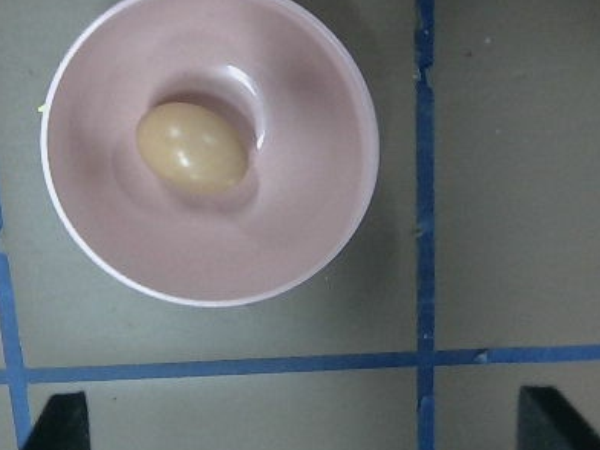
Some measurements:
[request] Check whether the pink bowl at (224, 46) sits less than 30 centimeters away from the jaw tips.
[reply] yes
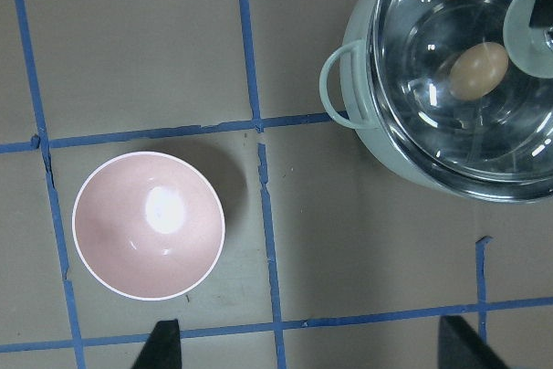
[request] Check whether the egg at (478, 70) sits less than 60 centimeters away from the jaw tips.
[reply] yes
